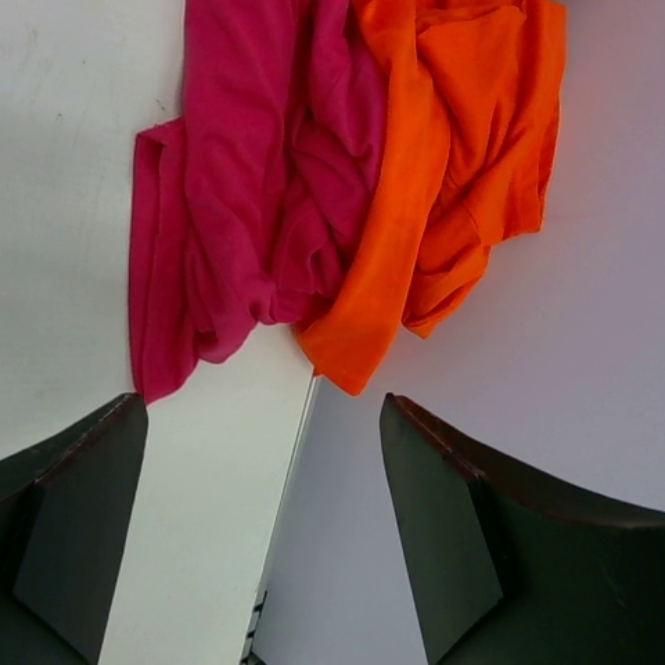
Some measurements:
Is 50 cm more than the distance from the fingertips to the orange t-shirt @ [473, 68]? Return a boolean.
True

